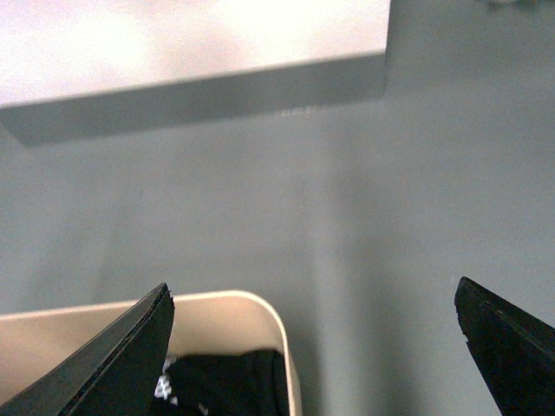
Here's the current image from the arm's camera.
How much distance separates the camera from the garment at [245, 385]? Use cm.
42.6 cm.
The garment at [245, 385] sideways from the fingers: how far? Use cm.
Left 4.8 cm.
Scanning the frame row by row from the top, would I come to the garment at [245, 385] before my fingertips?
No.
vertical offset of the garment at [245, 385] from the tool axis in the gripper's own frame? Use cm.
Down 32.9 cm.
